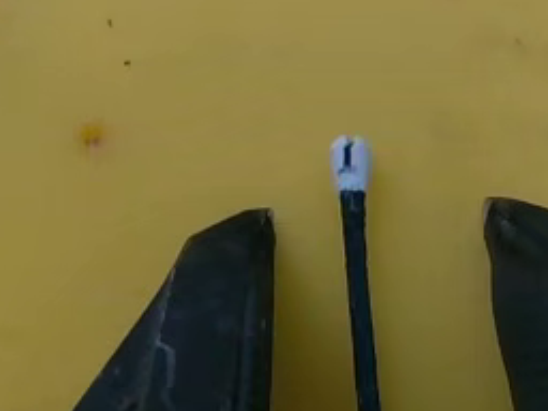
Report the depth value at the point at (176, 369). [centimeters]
The depth of the point at (176, 369) is 7.3 centimeters.
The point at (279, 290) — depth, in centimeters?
The depth of the point at (279, 290) is 10.4 centimeters.
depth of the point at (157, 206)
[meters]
From where the picture was taken, the point at (157, 206) is about 0.110 meters away.
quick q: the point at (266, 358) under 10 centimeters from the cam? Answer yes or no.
yes
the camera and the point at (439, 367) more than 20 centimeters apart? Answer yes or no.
no
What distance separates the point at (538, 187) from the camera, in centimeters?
Along the camera's viewing axis, the point at (538, 187) is 10.9 centimeters out.
